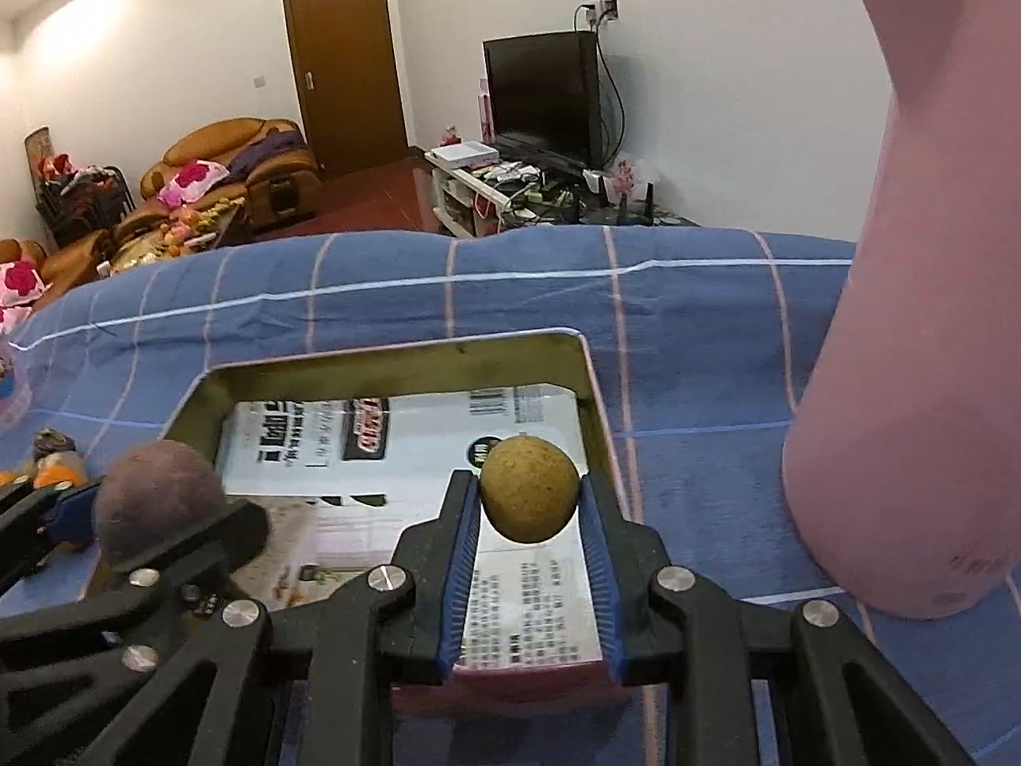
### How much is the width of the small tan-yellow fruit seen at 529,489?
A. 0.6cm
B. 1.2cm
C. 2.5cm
C. 2.5cm

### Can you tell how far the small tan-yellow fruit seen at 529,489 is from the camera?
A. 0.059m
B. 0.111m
B. 0.111m

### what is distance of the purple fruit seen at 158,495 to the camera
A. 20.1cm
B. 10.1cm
B. 10.1cm

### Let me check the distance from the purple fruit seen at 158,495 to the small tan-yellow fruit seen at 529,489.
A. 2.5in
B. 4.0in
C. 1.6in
B. 4.0in

